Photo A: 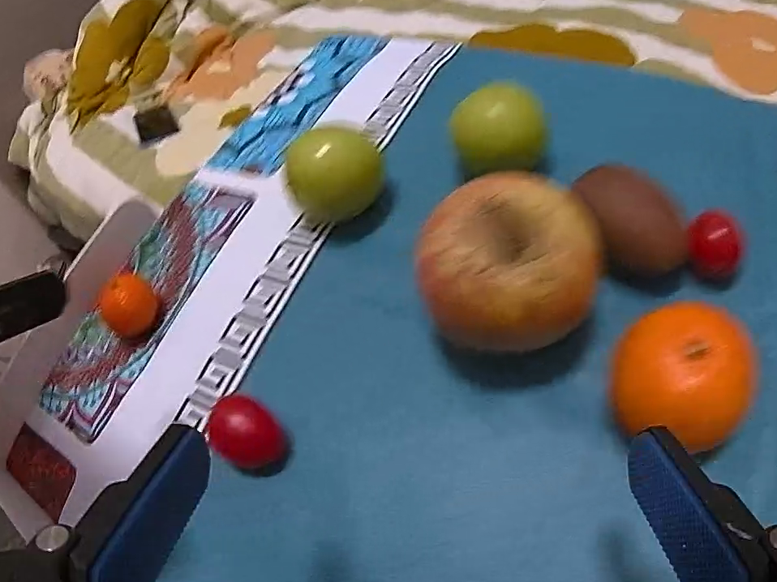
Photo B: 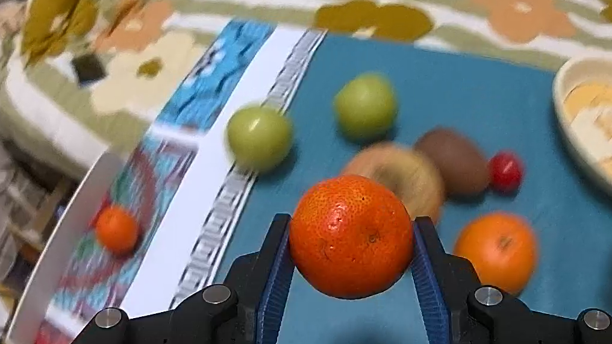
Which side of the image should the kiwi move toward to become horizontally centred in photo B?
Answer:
left
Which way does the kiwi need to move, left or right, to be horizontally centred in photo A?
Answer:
left
